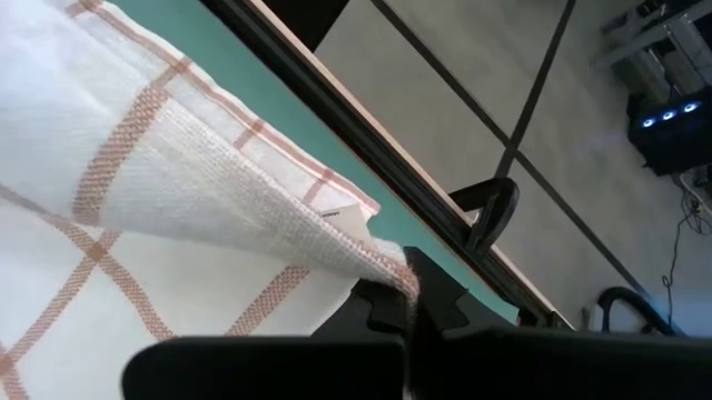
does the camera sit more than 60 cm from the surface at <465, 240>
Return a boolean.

False

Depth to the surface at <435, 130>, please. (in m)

1.789 m.

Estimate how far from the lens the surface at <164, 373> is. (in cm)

3.5 cm.

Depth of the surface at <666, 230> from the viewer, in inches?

113.7 in.

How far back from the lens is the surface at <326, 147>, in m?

0.312 m.

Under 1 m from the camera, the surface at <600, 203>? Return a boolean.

False

